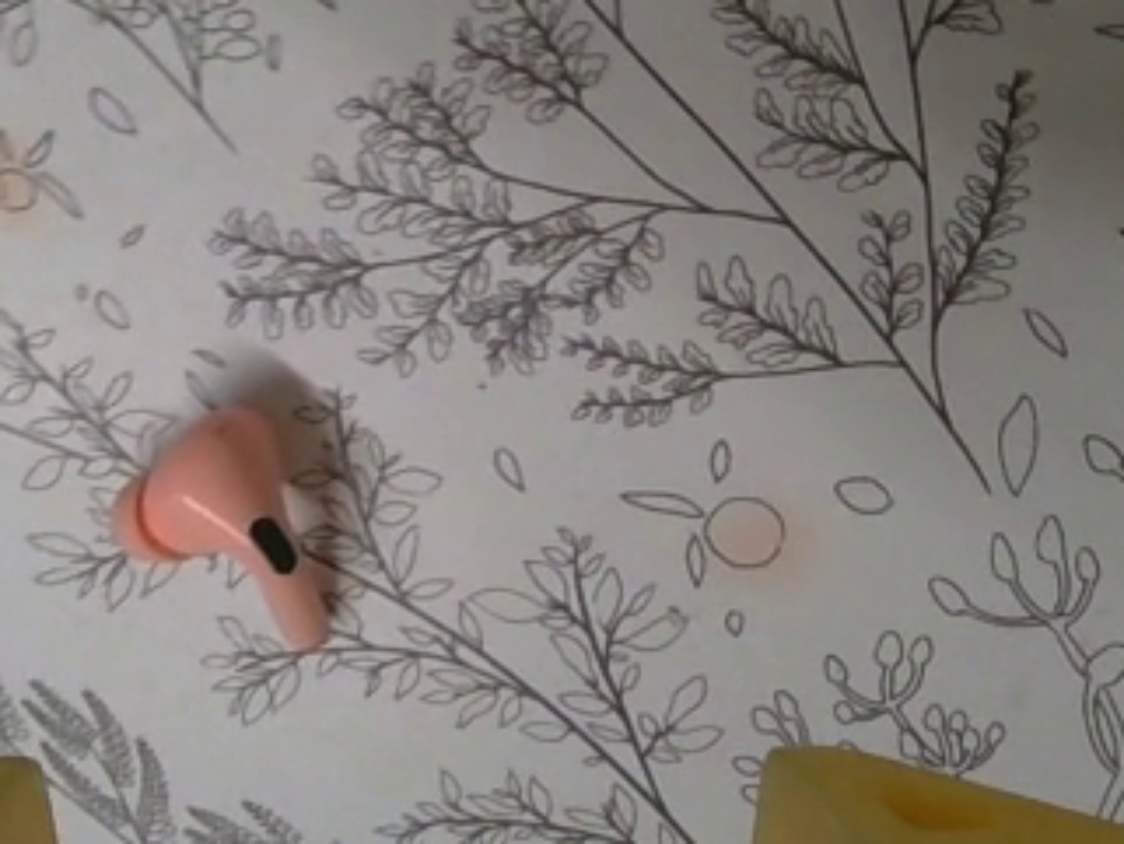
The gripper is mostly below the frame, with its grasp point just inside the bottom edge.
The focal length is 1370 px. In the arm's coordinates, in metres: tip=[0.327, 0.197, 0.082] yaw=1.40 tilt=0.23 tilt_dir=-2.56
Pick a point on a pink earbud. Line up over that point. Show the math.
Pink earbud: at (222, 506)
Spot straight below the gripper: (488, 440)
Error right in the picture ~ -0.029 m
Error up in the picture ~ -0.004 m
Picture right, in the arm's axes = (cos(yaw), sin(yaw)) = (cos(1.40), sin(1.40)) = (0.170, 0.985)
Picture up, in the arm's axes = (-sin(yaw), cos(yaw)) = (-0.985, 0.170)
Move = error right * picture right + error up * picture up = -0.029 * (0.170, 0.985) + (-0.004) * (-0.985, 0.170) = (-0.001, -0.029) m
New position = tip + move = (0.327, 0.197) + (-0.001, -0.029) = (0.326, 0.168) m
Length of the move = sqrt((-0.001)**2 + (-0.029)**2) = 0.029 m
Lined up already (within 0.02 m)? 0.029 >= 0.02, so no
